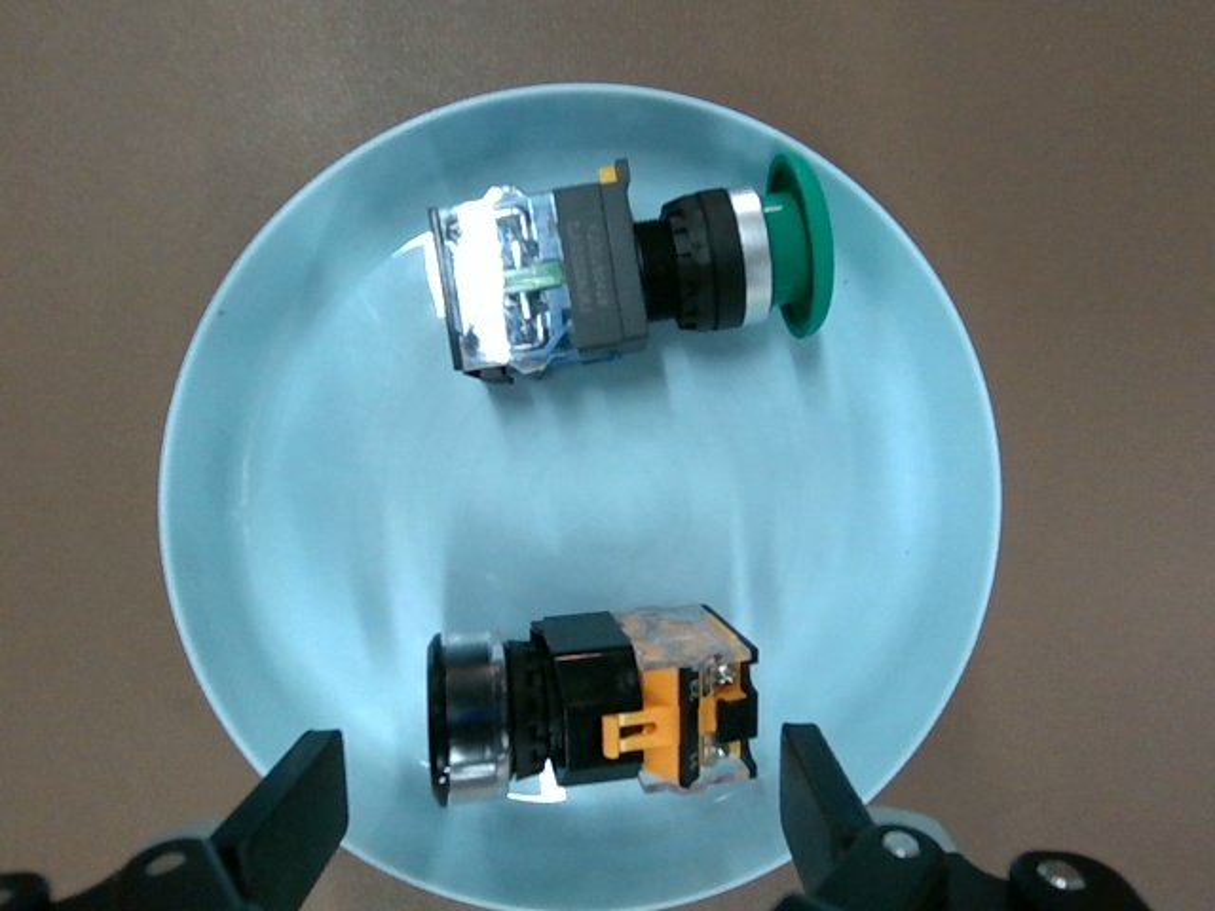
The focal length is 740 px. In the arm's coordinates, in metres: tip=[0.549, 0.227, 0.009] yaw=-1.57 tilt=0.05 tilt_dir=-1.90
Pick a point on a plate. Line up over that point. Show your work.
Plate: pixel (382, 532)
Where the gripper would land: (567, 741)
Error right in the picture ≈ -0.043 m
Error up in the picture ≈ 0.046 m
Picture right, in the arm's axes = (cos(yaw), sin(yaw)) = (cos(-1.57), sin(-1.57)) = (0.001, -1.000)
Picture up, in the arm's axes = (-sin(yaw), cos(yaw)) = (1.000, 0.001)
Move = error right × picture right + error up × picture up = -0.043 × (0.001, -1.000) + 0.046 × (1.000, 0.001) = (0.046, 0.043) m
Goal = tip + move = (0.549, 0.227) + (0.046, 0.043) = (0.595, 0.270) m
Distance to move = √(0.046² + 0.043²) = 0.063 m
Lined up to begin with (within 0.02 m)? 0.063 ≥ 0.02, so no
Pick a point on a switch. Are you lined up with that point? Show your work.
Switch: pixel (591, 710)
Where the gripper would land: (567, 741)
Error right in the picture ≈ 0.006 m
Error up in the picture ≈ 0.015 m
Picture right, in the arm's axes = (cos(yaw), sin(yaw)) = (cos(-1.57), sin(-1.57)) = (0.001, -1.000)
Picture up, in the arm's axes = (-sin(yaw), cos(yaw)) = (1.000, 0.001)
Move = error right × picture right + error up × picture up = 0.006 × (0.001, -1.000) + 0.015 × (1.000, 0.001) = (0.015, -0.006) m
Goal = tip + move = (0.549, 0.227) + (0.015, -0.006) = (0.564, 0.221) m
Distance to move = √(0.015² + (-0.006)²) = 0.016 m
Lined up (within 0.02 m)? 0.016 < 0.02, so yes
